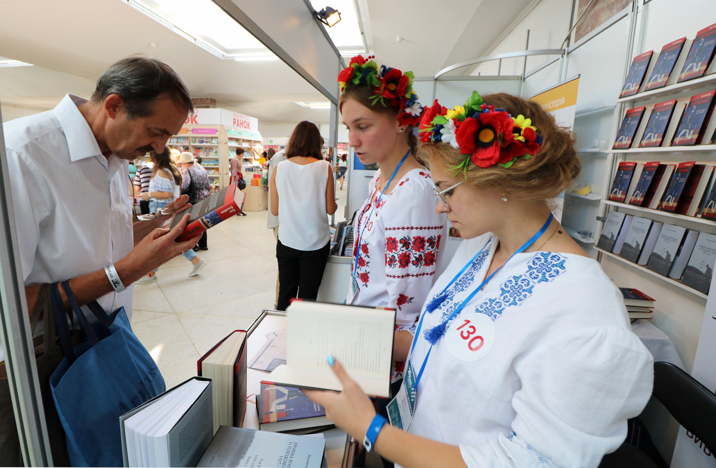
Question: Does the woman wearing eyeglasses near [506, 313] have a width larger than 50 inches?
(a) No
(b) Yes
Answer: a

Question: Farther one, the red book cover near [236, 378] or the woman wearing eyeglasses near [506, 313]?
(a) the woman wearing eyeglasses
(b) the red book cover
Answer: b

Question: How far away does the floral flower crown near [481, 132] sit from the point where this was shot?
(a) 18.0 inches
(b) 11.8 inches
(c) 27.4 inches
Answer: c

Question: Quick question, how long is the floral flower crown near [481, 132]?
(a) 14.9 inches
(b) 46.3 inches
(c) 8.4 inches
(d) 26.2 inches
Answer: c

